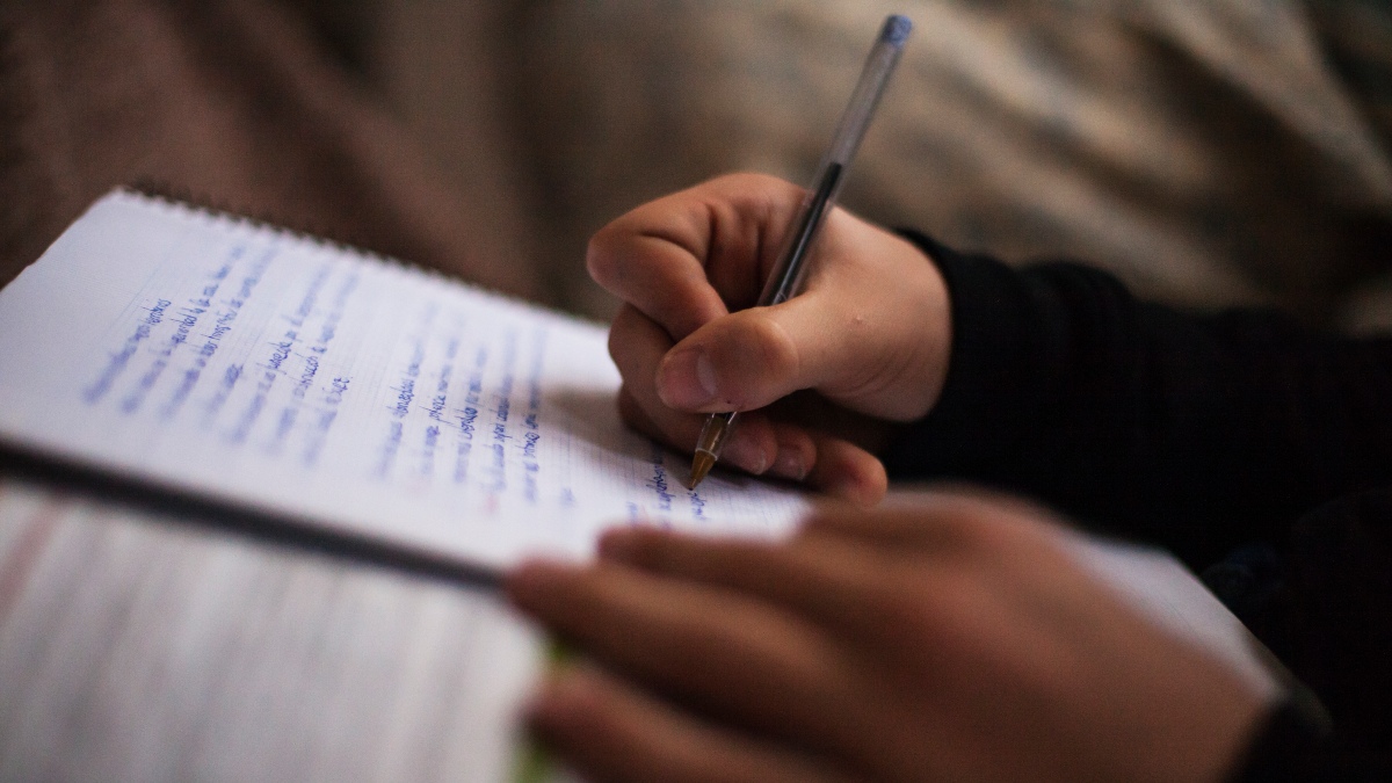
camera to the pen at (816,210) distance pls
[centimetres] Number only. 28.1
